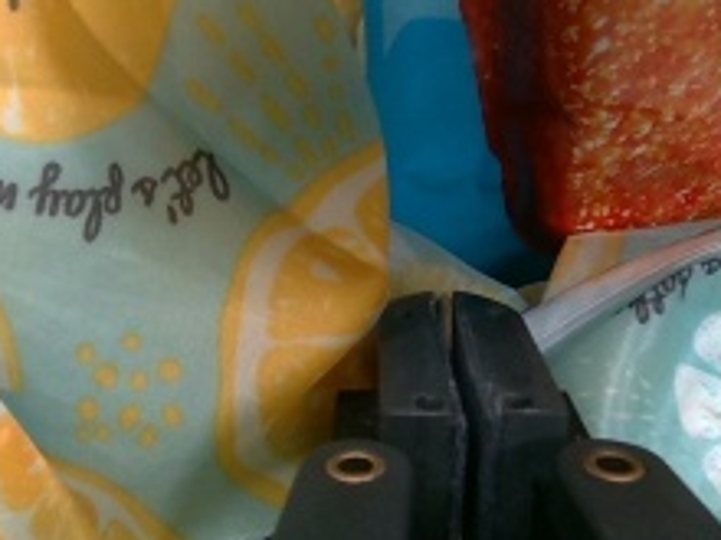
(1) Find the distance between the fruit-print bag at (168, 250) and the camera.
Solution: Its depth is about 7.6 centimetres.
(2) What depth does the camera see the point at (47, 368) at?
Solution: I'd say 7.5 centimetres.
(3) What's the depth to the point at (352, 538)?
Solution: It's 5.9 centimetres away.
(4) Determine whether the point at (60, 109) is positioned farther from the camera than the point at (319, 122). Reply YES or NO.
Solution: NO
(5) What distance is there between the point at (365, 204) and the fruit-print bag at (168, 250)?
Solution: I get 2.3 centimetres.
